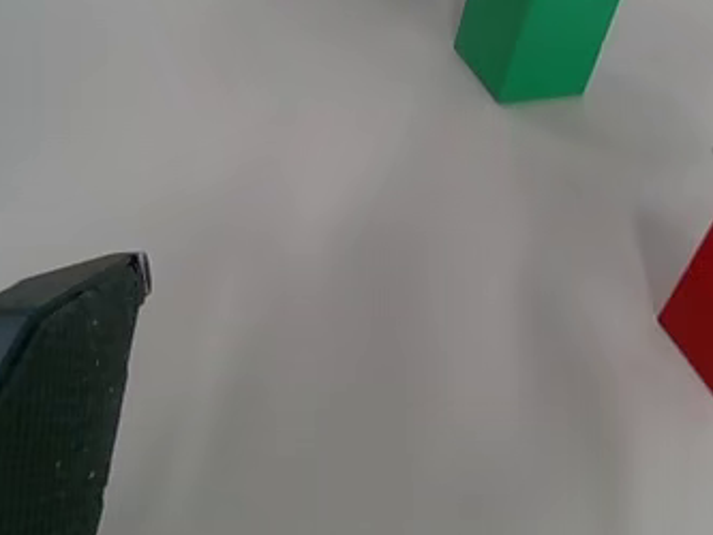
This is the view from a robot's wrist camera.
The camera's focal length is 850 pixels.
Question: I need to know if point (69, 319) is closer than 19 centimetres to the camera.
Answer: Yes

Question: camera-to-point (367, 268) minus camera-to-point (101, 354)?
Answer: Roughly 10.9 centimetres farther from the camera.

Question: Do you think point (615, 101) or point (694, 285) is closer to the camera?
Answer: That would be point (694, 285).

